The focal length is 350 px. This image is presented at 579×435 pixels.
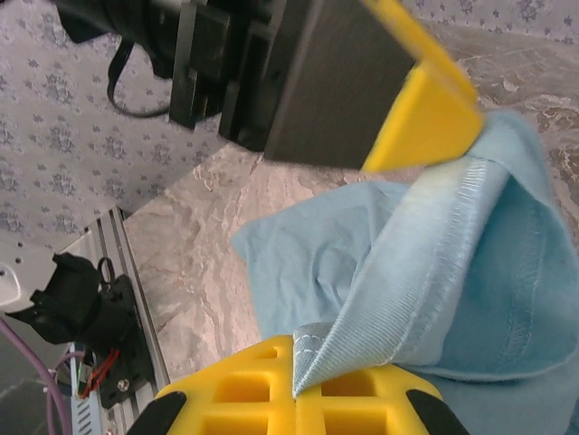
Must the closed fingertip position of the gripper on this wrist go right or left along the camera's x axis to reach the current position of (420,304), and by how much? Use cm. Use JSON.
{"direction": "right", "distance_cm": 2.7}

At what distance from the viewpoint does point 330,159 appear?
0.111 m

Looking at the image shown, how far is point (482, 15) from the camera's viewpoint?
61.2 cm

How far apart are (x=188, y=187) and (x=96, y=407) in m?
0.371

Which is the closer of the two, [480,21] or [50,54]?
[50,54]

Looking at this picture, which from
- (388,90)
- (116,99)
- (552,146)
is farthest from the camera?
(116,99)

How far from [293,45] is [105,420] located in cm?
48.5

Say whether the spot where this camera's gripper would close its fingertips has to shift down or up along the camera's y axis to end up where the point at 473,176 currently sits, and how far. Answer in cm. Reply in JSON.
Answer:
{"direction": "up", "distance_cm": 4.7}

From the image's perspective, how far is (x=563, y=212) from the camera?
1.178 ft

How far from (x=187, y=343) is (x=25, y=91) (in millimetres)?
472

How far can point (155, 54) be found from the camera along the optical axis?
14.7 cm

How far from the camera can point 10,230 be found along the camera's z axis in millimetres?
646

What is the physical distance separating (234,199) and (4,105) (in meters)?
0.386

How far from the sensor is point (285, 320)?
1.312 feet

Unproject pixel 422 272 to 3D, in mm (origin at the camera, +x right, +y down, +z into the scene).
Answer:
(30, 12, 80)

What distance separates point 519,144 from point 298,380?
9.5 centimetres

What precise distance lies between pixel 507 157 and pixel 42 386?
62.7 cm

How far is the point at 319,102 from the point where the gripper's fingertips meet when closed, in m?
0.070

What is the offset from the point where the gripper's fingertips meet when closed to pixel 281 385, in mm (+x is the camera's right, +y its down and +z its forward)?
(-3, -4, -27)

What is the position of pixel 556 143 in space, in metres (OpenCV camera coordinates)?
(0.312, -0.087, 0.410)

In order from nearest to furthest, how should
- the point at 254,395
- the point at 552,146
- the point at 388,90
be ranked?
the point at 254,395 < the point at 388,90 < the point at 552,146

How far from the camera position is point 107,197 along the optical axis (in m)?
0.704

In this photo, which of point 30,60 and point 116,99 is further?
point 116,99

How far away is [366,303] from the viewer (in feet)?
0.247

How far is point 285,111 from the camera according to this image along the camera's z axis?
0.109 metres

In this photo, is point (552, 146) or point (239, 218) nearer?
point (552, 146)

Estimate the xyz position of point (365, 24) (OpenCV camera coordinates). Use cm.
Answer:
(1.9, -5.0, 9.0)
